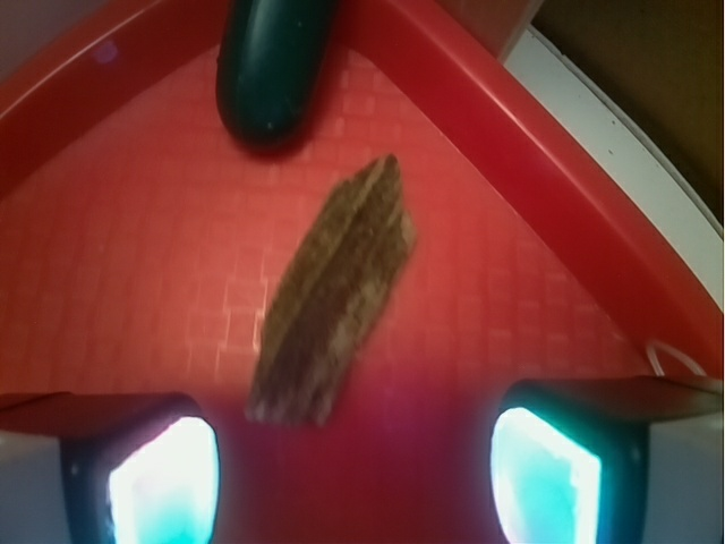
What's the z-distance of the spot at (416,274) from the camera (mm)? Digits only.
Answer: 98
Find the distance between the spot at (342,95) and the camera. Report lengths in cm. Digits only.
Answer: 10.7
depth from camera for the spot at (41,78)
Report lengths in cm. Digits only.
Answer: 8.6
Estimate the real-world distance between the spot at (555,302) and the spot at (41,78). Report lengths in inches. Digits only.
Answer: 5.8
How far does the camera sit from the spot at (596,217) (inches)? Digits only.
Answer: 3.5
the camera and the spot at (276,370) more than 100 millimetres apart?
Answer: no
